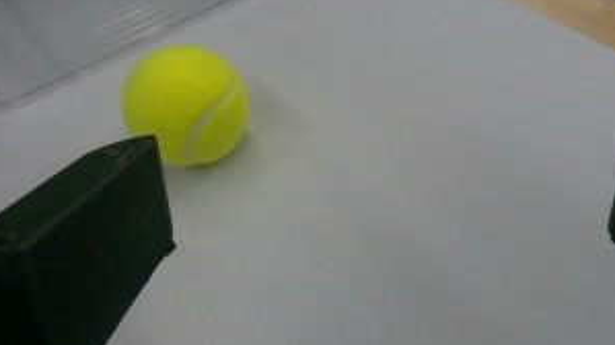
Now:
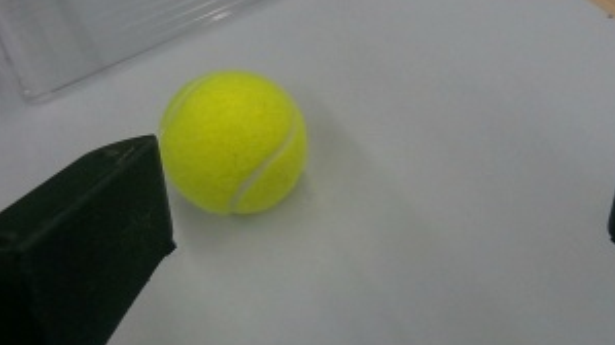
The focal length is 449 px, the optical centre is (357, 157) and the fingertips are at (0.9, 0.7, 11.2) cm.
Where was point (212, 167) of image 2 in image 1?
[167, 114]
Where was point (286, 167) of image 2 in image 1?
[231, 116]
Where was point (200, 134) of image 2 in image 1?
[154, 88]
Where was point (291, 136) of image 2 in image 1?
[233, 89]
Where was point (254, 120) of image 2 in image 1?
[199, 74]
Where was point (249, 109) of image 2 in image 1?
[195, 66]
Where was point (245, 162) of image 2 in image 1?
[194, 108]
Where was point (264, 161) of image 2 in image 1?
[211, 107]
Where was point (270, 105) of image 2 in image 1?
[213, 64]
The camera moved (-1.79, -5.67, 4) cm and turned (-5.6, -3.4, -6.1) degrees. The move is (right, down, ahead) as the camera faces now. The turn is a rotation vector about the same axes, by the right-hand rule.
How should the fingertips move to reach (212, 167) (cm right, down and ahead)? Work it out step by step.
Match in image 1: (167, 114)
Lens distortion: small
Without the rotation = (167, 114) rotated by (5.6, 3.4, 6.1) degrees = (203, 52)
Parallax in y = 52 - 167 = -115 px
Pixels from centre = 52 - 157 = -105 px
Depth = (focal length * move down - pixels from centre * move ahead) / parallax = (449 * (-5.67) - (-105) * 4) / (-115) = (-2545.83 - (-420)) / (-115) = -2125.83 / (-115) = 18.5 cm
Right of the camera = (x - centre x) * depth / focal length = (212 - 357) * 18.5 / 449 = -6.0 cm
Down from the camera = (y - centre y) * depth / focal length = (167 - 157) * 18.5 / 449 = 0.4 cm
From the fingertips = (right, down, depth) - fingertips = (-6.0, 0.4, 18.5) - (0.9, 0.7, 11.2) = (-6.9, -0.3, 7.3) cm
Between the fingers? no
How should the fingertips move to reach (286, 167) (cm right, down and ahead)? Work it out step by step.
Match in image 1: (231, 116)
Lens distortion: small
Without the rotation = (231, 116) rotated by (5.6, 3.4, 6.1) degrees = (265, 60)
Parallax in y = 60 - 167 = -107 px
Pixels from centre = 60 - 157 = -97 px
Depth = (focal length * move down - pixels from centre * move ahead) / parallax = (449 * (-5.67) - (-97) * 4) / (-107) = (-2545.83 - (-388)) / (-107) = -2157.83 / (-107) = 20.2 cm
Right of the camera = (x - centre x) * depth / focal length = (286 - 357) * 20.2 / 449 = -3.2 cm
Down from the camera = (y - centre y) * depth / focal length = (167 - 157) * 20.2 / 449 = 0.4 cm
From the fingertips = (right, down, depth) - fingertips = (-3.2, 0.4, 20.2) - (0.9, 0.7, 11.2) = (-4.1, -0.3, 9.0) cm
Between the fingers? no
